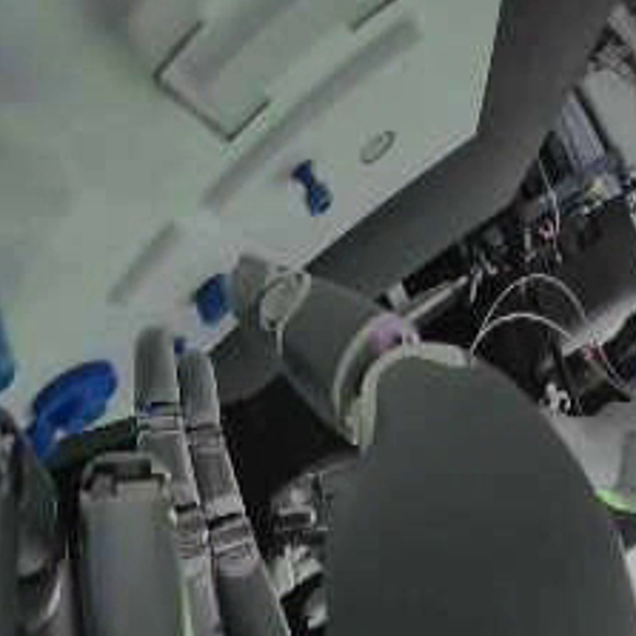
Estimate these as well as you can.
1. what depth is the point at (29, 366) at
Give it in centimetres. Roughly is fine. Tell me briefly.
The point at (29, 366) has a depth from the camera of 17 cm.
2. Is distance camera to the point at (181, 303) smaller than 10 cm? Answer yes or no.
no
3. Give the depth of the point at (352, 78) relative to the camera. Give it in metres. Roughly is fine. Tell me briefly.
Looking through the camera, the point at (352, 78) is about 0.16 m away.
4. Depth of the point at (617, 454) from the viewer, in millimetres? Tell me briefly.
The distance between the lens and the point at (617, 454) is 387 mm.
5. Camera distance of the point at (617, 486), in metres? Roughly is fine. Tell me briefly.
The point at (617, 486) sits 0.38 m from the camera.
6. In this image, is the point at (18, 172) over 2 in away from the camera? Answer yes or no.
yes
